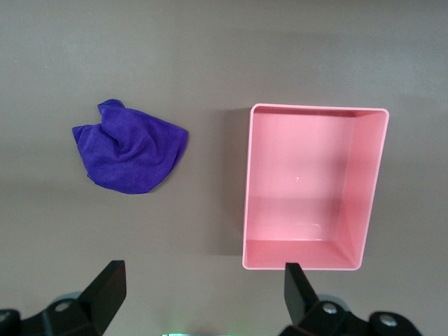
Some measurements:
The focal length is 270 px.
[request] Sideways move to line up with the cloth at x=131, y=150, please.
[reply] Left by 0.17 meters.
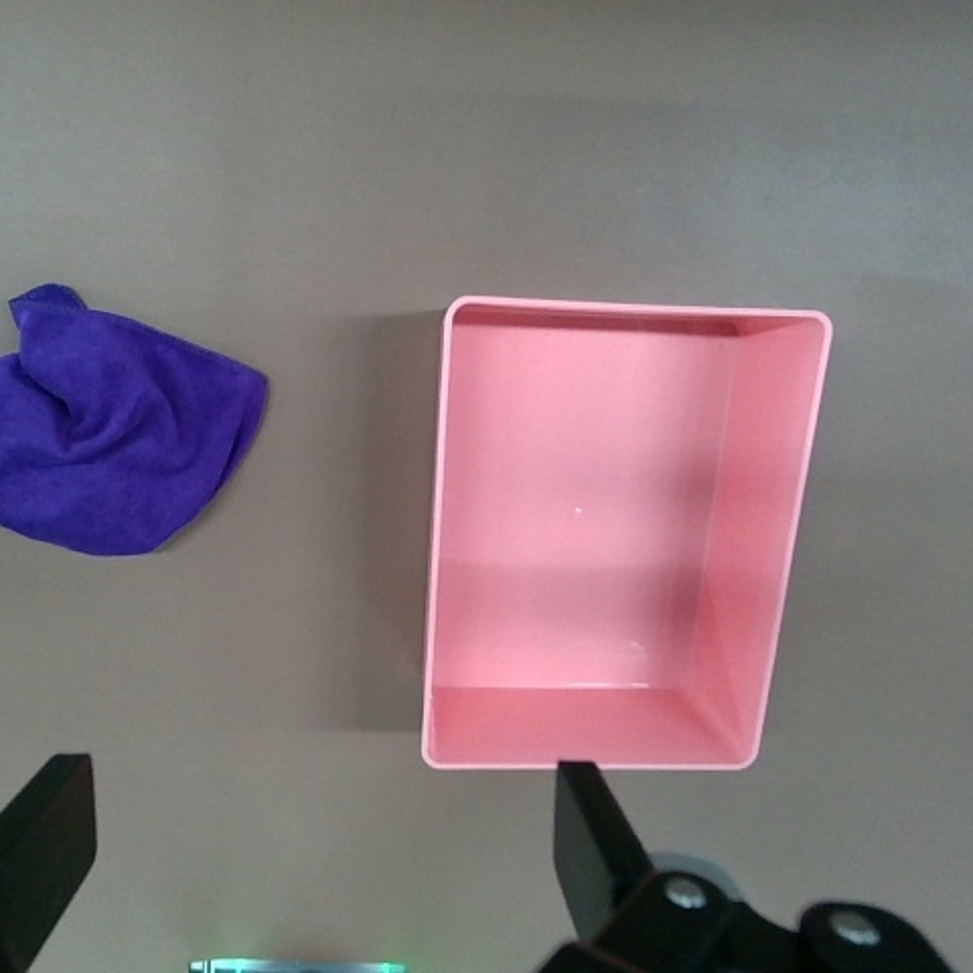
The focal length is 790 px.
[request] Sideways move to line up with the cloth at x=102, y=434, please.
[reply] Left by 0.18 meters.
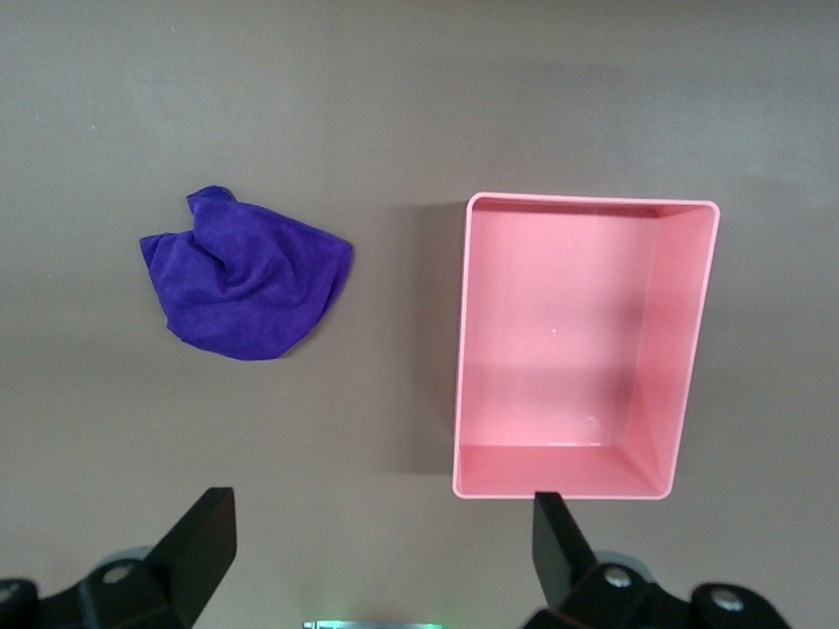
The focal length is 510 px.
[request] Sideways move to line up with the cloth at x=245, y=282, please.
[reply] Left by 0.18 meters.
